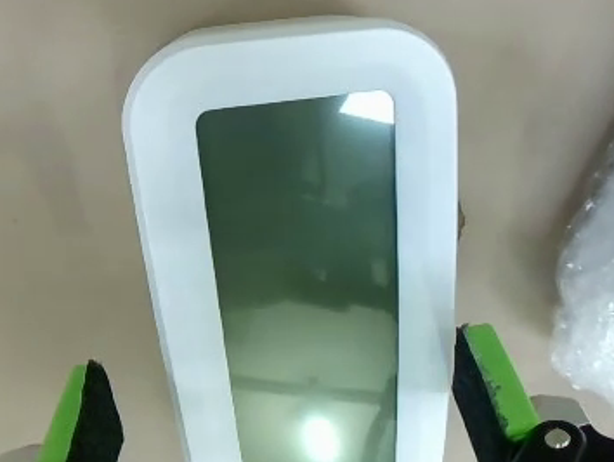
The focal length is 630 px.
Checking: how far is point (x=25, y=367) from my camera right now?
7.4in.
If I'm looking through this camera, how far away is point (x=581, y=336)?
6.6in.
Kindly provide the distance between point (x=45, y=186) and point (x=264, y=303).
2.9in.
